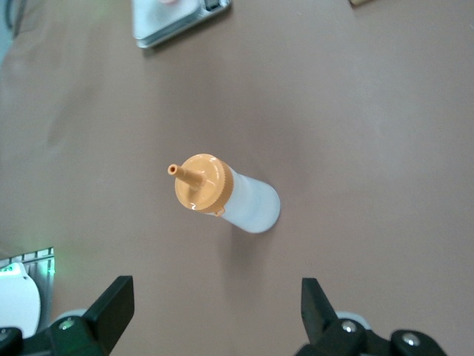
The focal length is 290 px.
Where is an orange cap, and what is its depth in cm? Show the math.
Pixel: (204, 181)
Edge pixels: (193, 155), (214, 213)
Size in pixels = √((214 − 193)² + (213 − 155)²) = 62 px
True size ≈ 5.7 cm
Distance from the camera = focal length × true size ÷ size in pixels = 290 × 5.7 ÷ 62 = 26.7 cm
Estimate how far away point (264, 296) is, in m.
0.366
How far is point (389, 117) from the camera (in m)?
0.361
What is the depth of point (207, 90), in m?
0.491
